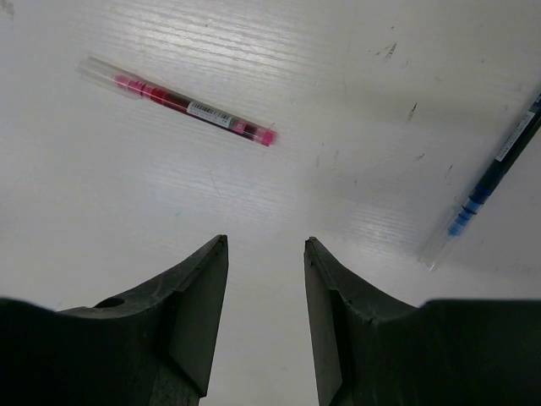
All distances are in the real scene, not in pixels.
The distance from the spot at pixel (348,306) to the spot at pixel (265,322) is 9.3 inches.
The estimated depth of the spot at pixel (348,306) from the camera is 2.8 inches.
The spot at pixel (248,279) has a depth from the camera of 10.8 inches.
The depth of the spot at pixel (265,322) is 11.5 inches.
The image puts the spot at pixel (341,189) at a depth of 8.9 inches.
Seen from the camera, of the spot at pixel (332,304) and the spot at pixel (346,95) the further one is the spot at pixel (346,95).
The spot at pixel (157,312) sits 2.6 inches from the camera.
